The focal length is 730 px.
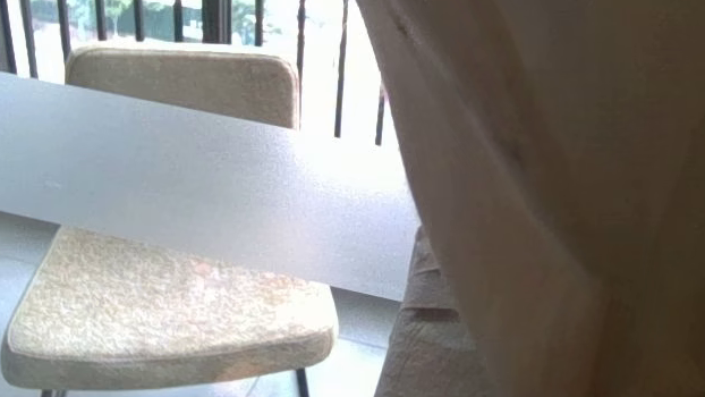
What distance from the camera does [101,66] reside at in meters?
1.77

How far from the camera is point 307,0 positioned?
2.06 metres

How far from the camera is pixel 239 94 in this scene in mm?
1833

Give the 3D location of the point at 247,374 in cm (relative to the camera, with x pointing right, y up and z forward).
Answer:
(-19.8, -35.1, 153.1)

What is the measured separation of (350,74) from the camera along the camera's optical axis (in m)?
2.11

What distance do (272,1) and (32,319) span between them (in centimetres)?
105.0

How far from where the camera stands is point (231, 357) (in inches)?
58.83

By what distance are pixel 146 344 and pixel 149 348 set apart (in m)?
0.01

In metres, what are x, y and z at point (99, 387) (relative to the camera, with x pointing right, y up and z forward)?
(-0.467, -0.355, 1.490)

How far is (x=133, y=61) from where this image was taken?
1.77 meters

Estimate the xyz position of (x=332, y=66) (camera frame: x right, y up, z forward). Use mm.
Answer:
(-47, 377, 2120)

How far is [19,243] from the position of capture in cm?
241.8

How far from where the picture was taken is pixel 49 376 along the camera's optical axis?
1.45 m

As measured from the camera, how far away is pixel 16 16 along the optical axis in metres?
2.41
